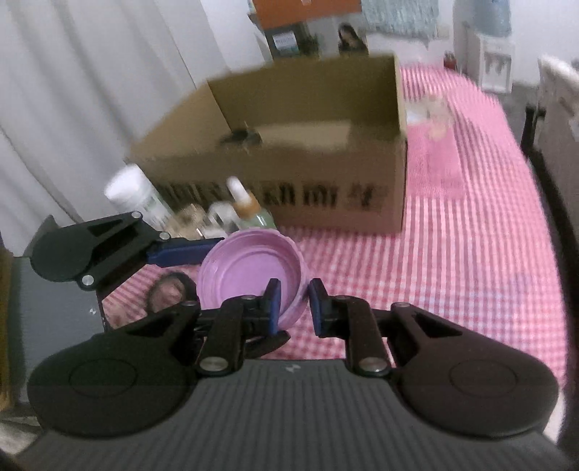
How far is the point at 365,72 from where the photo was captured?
32.2cm

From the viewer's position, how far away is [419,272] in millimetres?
220

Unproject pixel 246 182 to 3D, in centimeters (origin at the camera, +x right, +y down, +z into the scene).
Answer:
(-4.4, -3.7, 24.8)

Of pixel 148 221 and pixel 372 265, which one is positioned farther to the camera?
pixel 148 221

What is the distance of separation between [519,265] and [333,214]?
195 mm

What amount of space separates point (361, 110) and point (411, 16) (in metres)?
1.535

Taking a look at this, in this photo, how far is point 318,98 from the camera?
1.239ft

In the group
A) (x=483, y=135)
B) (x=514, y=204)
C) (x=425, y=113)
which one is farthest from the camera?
(x=425, y=113)

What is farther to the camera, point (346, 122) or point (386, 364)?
point (346, 122)

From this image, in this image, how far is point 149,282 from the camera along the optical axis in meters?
0.296

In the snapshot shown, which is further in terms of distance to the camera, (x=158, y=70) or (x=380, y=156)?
(x=158, y=70)

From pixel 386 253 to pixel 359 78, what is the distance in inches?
9.67

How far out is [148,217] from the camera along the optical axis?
10.88 inches

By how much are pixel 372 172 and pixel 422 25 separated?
175.4 centimetres

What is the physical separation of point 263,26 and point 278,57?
0.553ft

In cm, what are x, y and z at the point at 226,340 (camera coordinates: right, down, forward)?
(-1.8, 3.2, 6.7)

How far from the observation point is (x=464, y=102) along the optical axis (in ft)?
1.159

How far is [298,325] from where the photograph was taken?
220mm

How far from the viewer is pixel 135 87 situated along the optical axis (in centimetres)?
106.4

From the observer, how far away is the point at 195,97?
382 millimetres

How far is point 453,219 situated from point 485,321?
11.1 cm

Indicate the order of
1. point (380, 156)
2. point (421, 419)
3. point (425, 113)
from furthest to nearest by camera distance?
1. point (425, 113)
2. point (380, 156)
3. point (421, 419)

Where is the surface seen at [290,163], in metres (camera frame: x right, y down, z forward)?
(-0.002, -0.046, 0.212)
